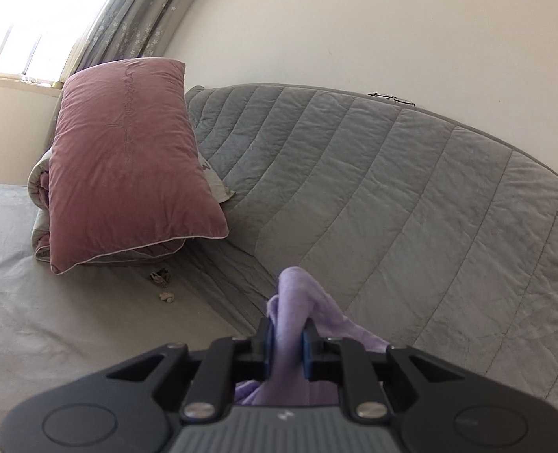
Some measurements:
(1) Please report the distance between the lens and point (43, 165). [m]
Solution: 0.561 metres
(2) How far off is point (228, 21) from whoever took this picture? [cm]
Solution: 139.2 centimetres
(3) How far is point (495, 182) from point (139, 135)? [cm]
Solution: 73.3 centimetres
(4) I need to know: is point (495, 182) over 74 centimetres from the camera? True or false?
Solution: false
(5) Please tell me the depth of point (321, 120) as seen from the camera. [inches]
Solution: 30.0 inches
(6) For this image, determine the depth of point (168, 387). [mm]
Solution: 67 millimetres
